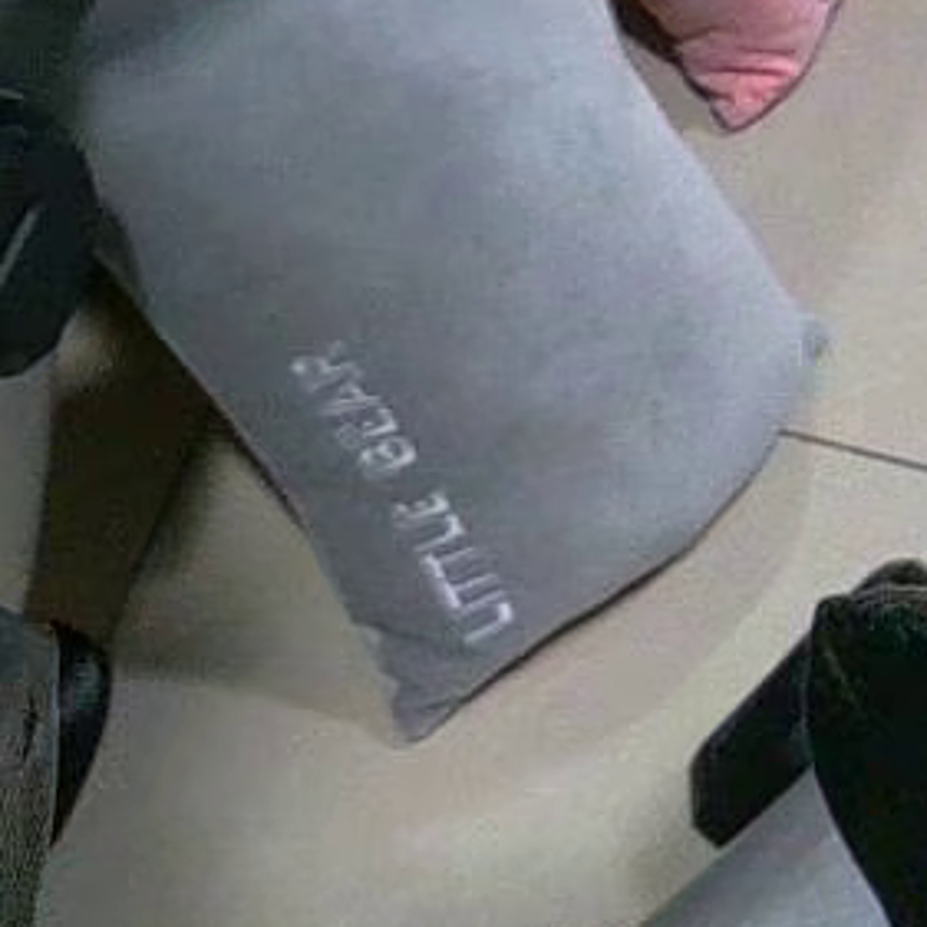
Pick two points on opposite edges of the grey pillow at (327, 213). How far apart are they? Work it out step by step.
Physical span ≈ 19.9 cm
Opposite edges: (140, 301), (630, 73)
Span in the image = sqrt((630 - 140)^2 + (301 - 73)^2) = 540 px
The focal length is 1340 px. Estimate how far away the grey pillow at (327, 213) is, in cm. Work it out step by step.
Distance from the camera = focal length * physical span / span in the image = 1340 * 19.9 / 540 = 49.4 cm
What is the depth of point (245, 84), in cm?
43.5
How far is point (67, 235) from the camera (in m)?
0.43
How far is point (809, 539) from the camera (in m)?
0.58
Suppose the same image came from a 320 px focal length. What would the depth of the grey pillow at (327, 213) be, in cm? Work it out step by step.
Distance from the camera = focal length * physical span / span in the image = 320 * 19.9 / 540 = 11.8 cm
